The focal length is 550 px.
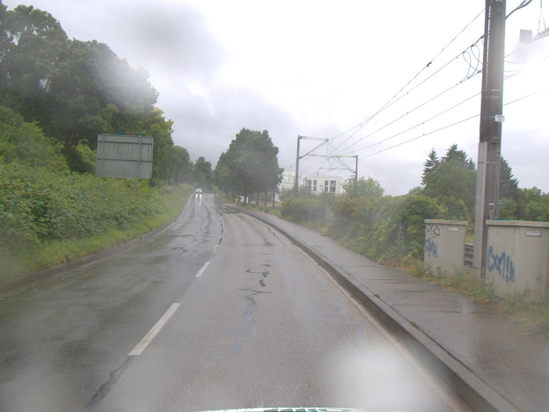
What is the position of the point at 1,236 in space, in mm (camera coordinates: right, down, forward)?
(-5506, 576, 11231)

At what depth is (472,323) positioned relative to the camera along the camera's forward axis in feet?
22.0

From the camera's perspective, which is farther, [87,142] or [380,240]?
[87,142]

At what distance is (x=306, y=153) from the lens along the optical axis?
48094 mm

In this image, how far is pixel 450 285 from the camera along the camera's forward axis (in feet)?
32.7

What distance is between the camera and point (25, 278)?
1029cm

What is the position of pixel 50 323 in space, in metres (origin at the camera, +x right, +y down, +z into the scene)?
(-2.87, 1.44, 7.15)

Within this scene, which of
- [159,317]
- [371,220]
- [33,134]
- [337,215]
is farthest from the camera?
[33,134]

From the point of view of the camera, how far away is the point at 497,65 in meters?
9.53

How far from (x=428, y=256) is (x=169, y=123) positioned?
71.3 m

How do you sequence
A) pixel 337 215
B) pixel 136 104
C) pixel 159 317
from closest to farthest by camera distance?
pixel 159 317 < pixel 337 215 < pixel 136 104

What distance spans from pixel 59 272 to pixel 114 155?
72.1ft

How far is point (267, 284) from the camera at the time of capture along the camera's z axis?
34.9 feet

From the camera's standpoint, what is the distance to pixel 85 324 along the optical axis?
7054 mm

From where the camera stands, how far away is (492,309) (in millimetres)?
7895

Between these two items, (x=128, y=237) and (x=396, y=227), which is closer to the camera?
(x=396, y=227)

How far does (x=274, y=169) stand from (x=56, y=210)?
200 ft

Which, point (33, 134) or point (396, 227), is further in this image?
point (33, 134)

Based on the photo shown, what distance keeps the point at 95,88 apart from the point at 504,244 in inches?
1892

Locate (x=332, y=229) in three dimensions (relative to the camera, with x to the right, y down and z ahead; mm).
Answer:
(2604, 1006, 24731)

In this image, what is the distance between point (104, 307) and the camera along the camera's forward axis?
8247 millimetres

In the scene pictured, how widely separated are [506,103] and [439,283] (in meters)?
3.22

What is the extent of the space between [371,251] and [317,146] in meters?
33.9
